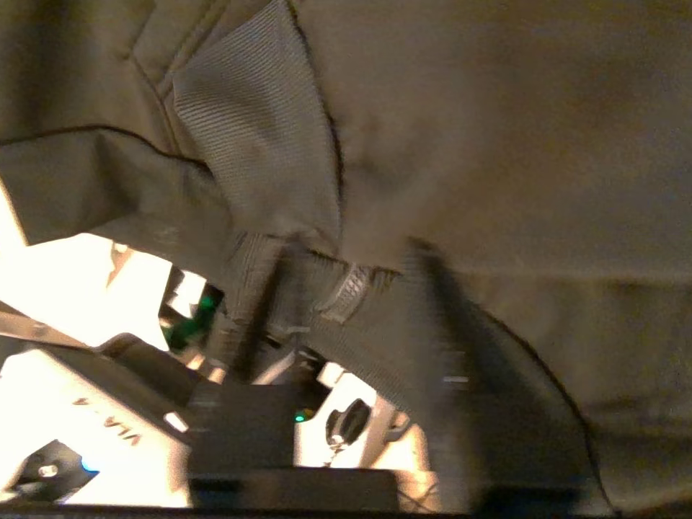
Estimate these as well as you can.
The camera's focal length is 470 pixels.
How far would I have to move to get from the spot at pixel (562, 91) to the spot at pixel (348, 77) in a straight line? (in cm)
6.4 centimetres.

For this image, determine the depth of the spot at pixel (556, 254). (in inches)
6.0 inches.

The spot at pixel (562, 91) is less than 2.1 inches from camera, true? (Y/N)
N.

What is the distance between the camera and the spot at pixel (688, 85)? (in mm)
121 millimetres.

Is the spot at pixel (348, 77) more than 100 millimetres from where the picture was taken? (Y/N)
Y.

